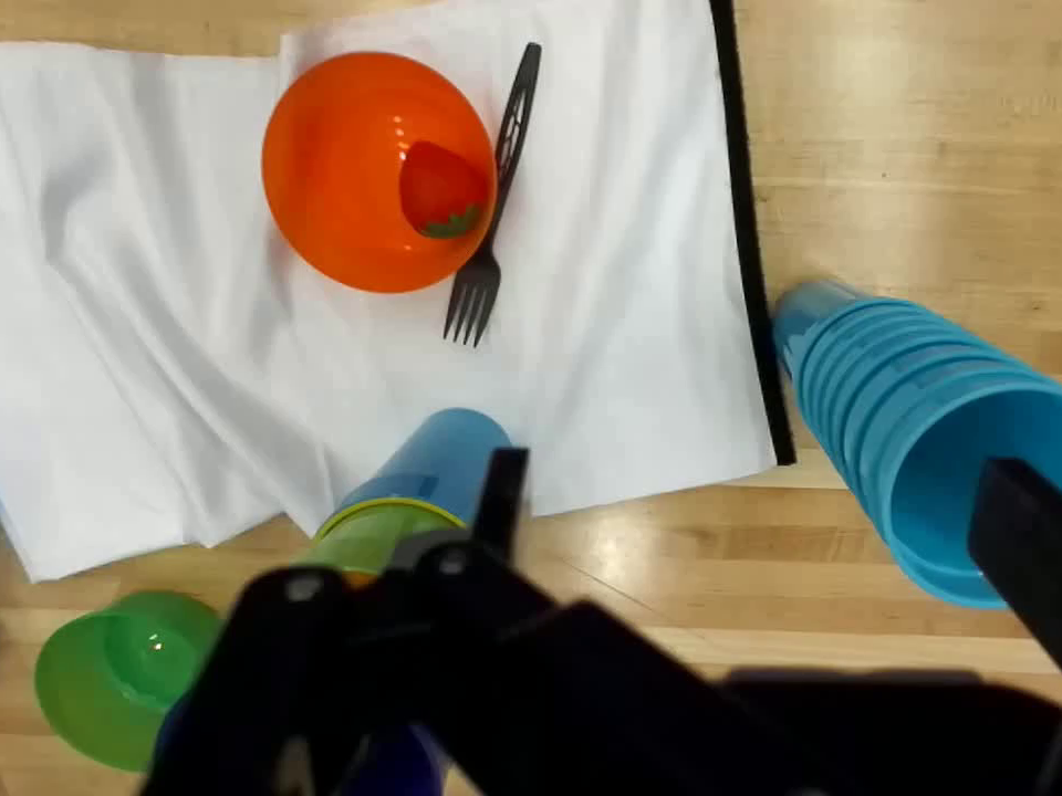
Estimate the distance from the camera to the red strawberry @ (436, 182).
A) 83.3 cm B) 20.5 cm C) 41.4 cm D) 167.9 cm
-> C) 41.4 cm
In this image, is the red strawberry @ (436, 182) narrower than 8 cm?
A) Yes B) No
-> A) Yes
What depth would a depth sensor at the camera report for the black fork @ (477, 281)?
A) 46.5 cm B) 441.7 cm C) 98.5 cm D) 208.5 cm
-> A) 46.5 cm
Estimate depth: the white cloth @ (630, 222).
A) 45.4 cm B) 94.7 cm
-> A) 45.4 cm
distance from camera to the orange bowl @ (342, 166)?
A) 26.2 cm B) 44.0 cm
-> B) 44.0 cm
